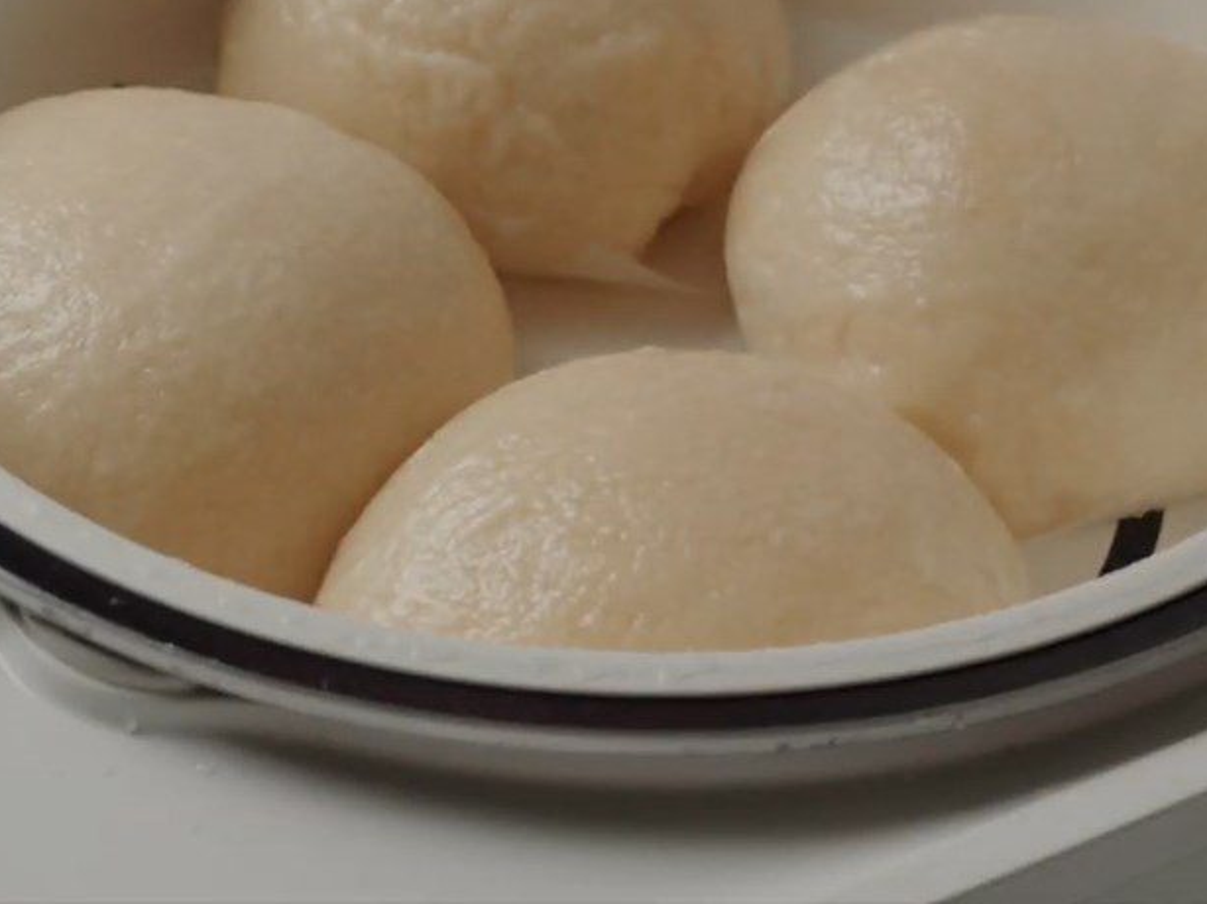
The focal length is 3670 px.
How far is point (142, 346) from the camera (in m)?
0.48
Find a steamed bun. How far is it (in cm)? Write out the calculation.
Location: (677, 515)
Edges: (358, 521), (995, 515)
Apparent size = √((995 − 358)² + (521 − 515)²) = 637 px
Actual size ≈ 8.0 cm
Depth = focal length × actual size ÷ apparent size = 3670 × 8.0 ÷ 637 = 46.1 cm
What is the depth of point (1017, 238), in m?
0.51
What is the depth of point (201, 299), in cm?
48.9
